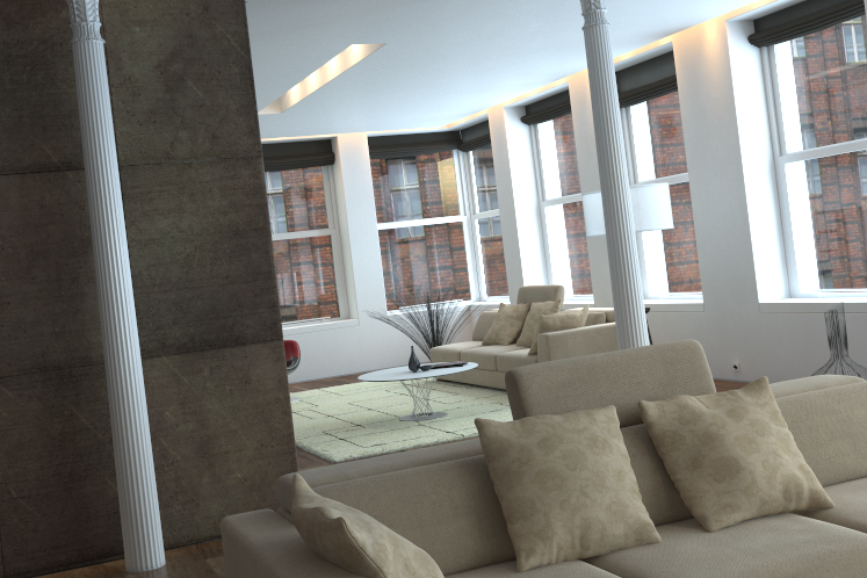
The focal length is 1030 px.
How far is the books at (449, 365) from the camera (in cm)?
879.9
